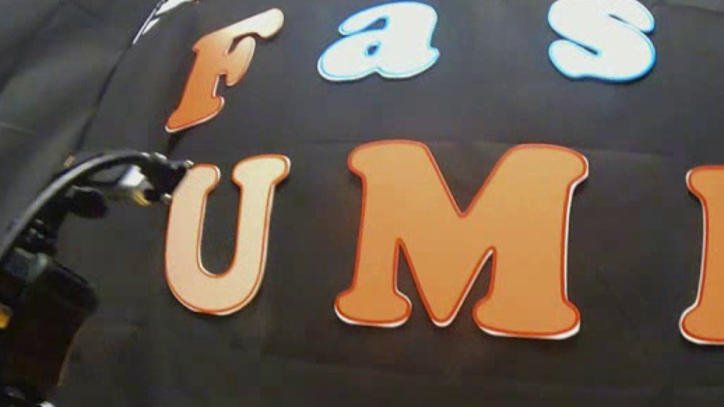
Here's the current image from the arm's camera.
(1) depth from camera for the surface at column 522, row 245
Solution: about 57.7 centimetres
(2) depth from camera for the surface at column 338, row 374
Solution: about 64.7 centimetres
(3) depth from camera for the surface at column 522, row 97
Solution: about 65.0 centimetres
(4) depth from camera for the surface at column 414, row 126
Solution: about 70.1 centimetres
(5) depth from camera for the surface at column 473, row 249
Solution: about 60.3 centimetres
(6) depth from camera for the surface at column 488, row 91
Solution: about 67.5 centimetres
